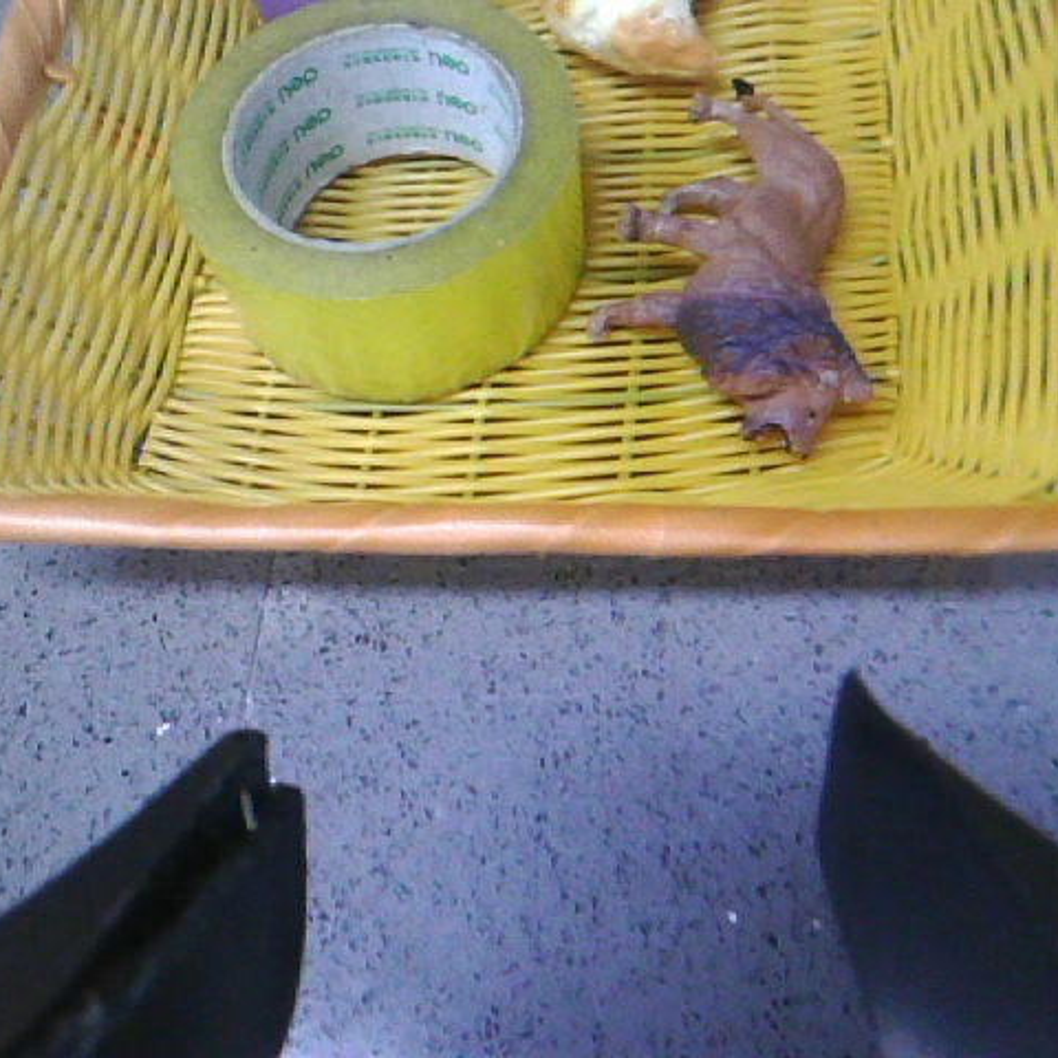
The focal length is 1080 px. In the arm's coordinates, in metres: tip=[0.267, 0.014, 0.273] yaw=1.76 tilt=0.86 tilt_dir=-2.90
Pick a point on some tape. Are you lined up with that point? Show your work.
Tape: pixel (351, 82)
Going straight down, the gripper lands at: (610, 963)
Gap right in the image ≈ -0.064 m
Gap up in the image ≈ 0.239 m
Image right, in the arm's axes = (cos(yaw), sin(yaw)) = (cos(1.76), sin(1.76)) = (-0.188, 0.982)
Image up, in the arm's axes = (-sin(yaw), cos(yaw)) = (-0.982, -0.188)
Move = gap right * image right + gap up * image up = -0.064 * (-0.188, 0.982) + 0.239 * (-0.982, -0.188) = (-0.223, -0.108) m
Target = tip + move = (0.267, 0.014) + (-0.223, -0.108) = (0.044, -0.094) m
Length of the move = sqrt((-0.223)^2 + (-0.108)^2) = 0.248 m
Lined up (within 0.02 m)? 0.248 >= 0.02, so no
